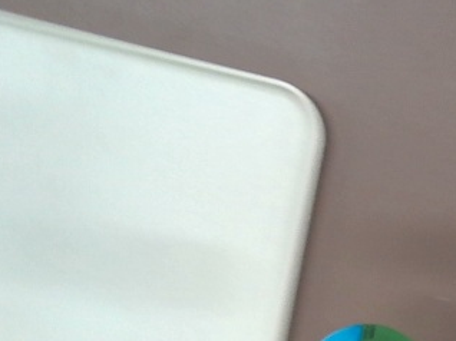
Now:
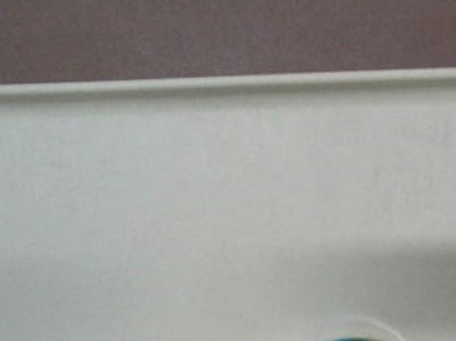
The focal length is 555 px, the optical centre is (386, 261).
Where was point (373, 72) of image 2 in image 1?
[80, 32]
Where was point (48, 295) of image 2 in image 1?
out of view
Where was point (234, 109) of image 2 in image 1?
[7, 31]
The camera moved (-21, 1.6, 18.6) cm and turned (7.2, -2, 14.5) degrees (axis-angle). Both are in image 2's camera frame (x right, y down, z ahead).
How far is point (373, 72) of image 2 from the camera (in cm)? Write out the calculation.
Match in image 1: (80, 32)
Lens distortion: small
Without the rotation = (80, 32) rotated by (-7.2, 2, -14.5) degrees = (78, 188)
Shift in x = 78 - 373 = -295 px
Pixels from centre = 78 - 386 = -308 px
Depth = (focal length · move right - pixels from centre · move ahead) / shift = (555 · (-21) - (-308) · 18.6) / (-295) = (-11655 - (-5728.8)) / (-295) = -5926.2 / (-295) = 20.1 cm
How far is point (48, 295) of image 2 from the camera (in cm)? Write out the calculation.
Match in image 1: out of view, so can't triangulate
Depth ≈ 21.5 cm
